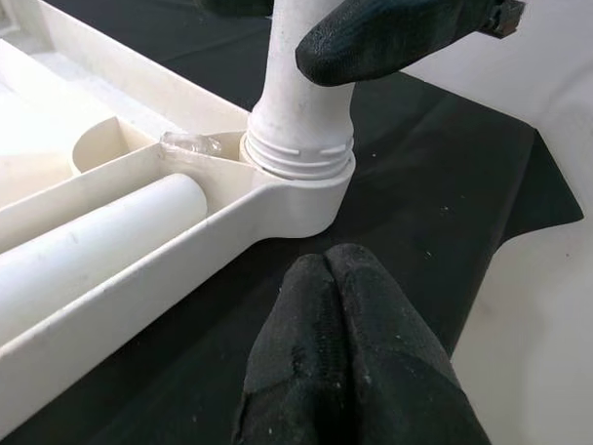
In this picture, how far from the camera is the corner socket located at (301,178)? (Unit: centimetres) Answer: Approx. 19.0 centimetres
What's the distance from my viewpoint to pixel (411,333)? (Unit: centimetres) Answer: Approx. 6.4 centimetres
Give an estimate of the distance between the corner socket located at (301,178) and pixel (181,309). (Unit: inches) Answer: Approx. 3.2 inches
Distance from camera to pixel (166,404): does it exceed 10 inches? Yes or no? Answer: No
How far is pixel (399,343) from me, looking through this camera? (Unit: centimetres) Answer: Approx. 6.2 centimetres
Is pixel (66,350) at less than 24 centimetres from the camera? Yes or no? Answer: Yes
